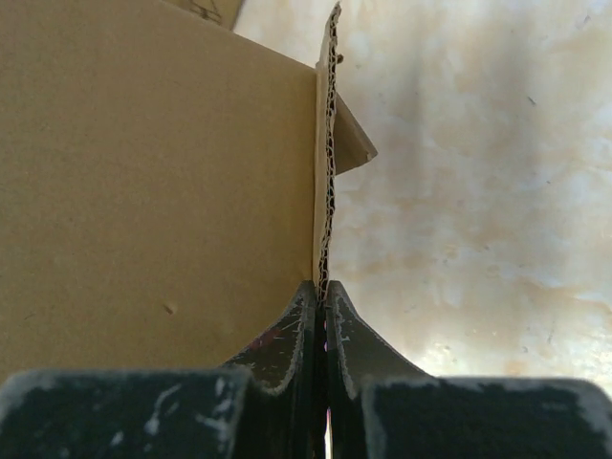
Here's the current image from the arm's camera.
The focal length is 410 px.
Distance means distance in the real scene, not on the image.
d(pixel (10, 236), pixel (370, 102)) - 24 centimeters
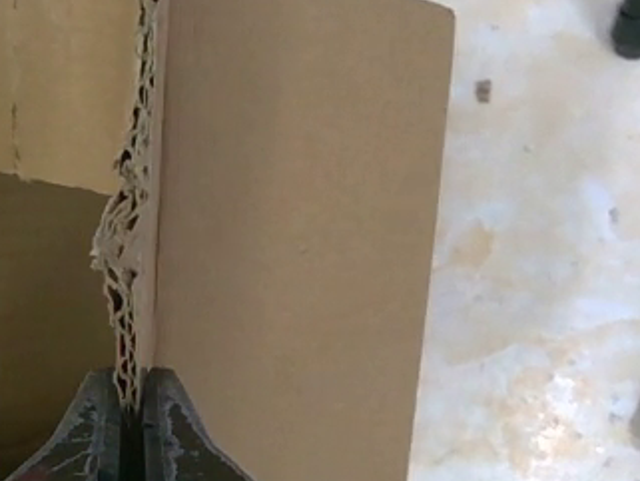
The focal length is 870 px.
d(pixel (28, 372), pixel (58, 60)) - 11 centimeters
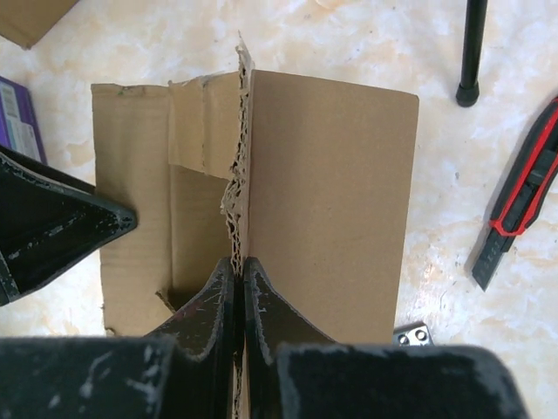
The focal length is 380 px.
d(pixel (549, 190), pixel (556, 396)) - 18 centimeters
